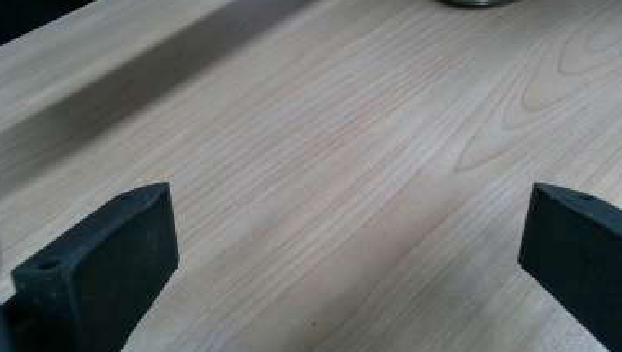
Of the surface at (218, 202) and the surface at (164, 351), the more distant from the viewpoint is the surface at (218, 202).
Looking through the camera, the surface at (411, 77) is about 0.169 m away.
In the depth comparison of the surface at (287, 223) and the surface at (272, 92), the closer one is the surface at (287, 223).
Of the surface at (210, 15) and the surface at (210, 202), nearest the camera position is the surface at (210, 202).
The straight-line distance between the surface at (272, 92) and the surface at (411, 77) is 0.070 m.
